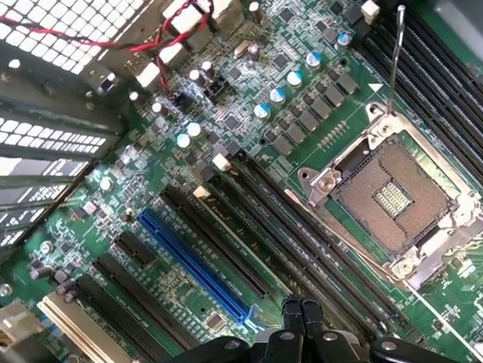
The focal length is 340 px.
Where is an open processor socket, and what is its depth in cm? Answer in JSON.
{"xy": [397, 197], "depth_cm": 20.6}
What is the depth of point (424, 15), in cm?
19.4
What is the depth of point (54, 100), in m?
0.152
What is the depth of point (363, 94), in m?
0.201
